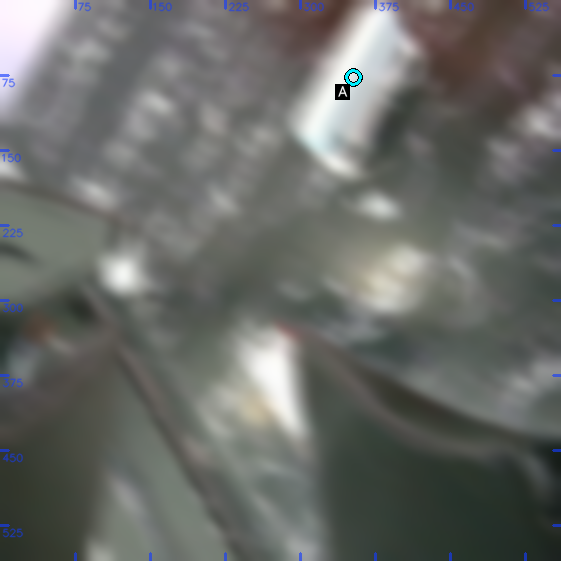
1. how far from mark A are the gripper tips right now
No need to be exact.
Roughly 23 cm.
